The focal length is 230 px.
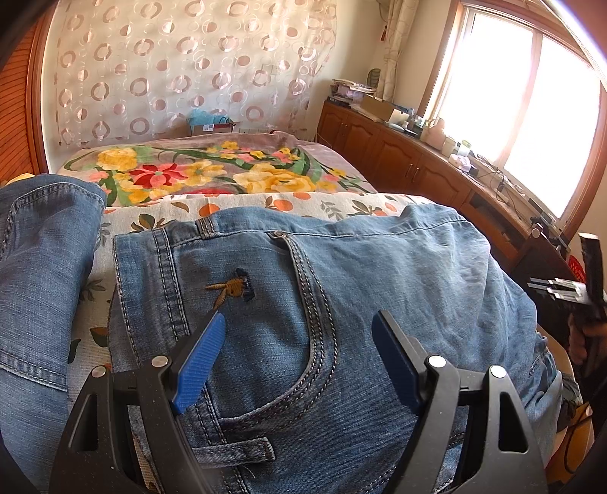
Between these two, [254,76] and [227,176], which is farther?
[254,76]

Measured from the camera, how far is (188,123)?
4.574 ft

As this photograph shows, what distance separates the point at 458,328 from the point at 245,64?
75.55 inches

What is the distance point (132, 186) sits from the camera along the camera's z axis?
606mm

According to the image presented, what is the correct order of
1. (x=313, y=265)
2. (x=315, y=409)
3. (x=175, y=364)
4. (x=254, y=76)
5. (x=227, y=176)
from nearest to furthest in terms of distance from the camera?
(x=175, y=364) < (x=315, y=409) < (x=313, y=265) < (x=227, y=176) < (x=254, y=76)

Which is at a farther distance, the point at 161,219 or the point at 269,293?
the point at 161,219

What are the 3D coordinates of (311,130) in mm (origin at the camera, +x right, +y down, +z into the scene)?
(119, -1130, 1902)

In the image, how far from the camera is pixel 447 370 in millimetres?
62

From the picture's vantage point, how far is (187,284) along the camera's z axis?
0.383 ft

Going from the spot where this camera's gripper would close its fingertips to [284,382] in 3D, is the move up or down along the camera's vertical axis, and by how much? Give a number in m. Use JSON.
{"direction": "down", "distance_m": 0.024}

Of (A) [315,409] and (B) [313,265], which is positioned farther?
(B) [313,265]

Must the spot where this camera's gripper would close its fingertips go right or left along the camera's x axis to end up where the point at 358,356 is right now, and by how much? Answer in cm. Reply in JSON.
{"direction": "right", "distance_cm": 3.2}

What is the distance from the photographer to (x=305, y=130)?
1.879m

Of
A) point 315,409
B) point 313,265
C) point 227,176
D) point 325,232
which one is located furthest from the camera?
point 227,176

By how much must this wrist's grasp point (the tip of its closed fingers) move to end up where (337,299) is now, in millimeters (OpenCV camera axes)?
(23, -9, 3)

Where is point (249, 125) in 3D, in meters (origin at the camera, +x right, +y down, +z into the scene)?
(-0.384, -1.038, 1.639)

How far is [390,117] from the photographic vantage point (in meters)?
1.344

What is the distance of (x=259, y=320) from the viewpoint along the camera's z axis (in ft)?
0.383

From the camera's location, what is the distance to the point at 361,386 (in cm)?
10.3

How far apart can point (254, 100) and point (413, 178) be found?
130.2 centimetres

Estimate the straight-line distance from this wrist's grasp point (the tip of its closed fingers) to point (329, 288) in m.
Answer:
0.025

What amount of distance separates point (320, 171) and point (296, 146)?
0.283 m

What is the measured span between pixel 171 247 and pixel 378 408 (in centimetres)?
14.6

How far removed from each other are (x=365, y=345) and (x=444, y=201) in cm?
137.1

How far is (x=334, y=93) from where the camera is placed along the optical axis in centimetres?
170.4

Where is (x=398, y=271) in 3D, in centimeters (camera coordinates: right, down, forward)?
(7.7, 1.2, 16.7)

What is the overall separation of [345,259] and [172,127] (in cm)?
181.2
